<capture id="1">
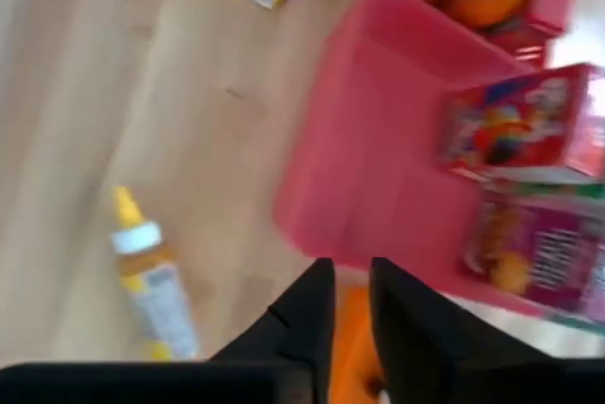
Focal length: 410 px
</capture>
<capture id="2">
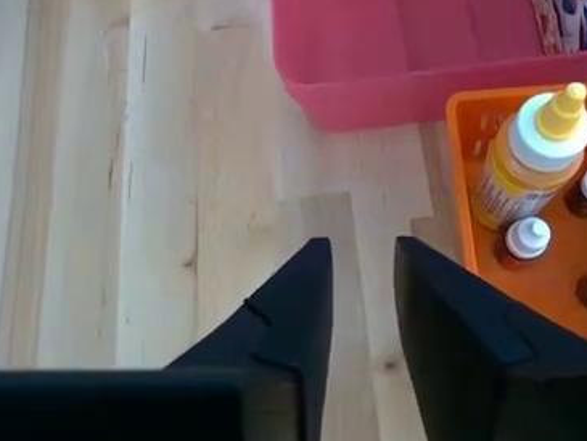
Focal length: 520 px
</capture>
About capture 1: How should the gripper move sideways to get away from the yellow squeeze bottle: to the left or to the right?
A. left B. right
B. right
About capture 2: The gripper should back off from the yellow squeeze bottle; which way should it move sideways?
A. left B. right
A. left
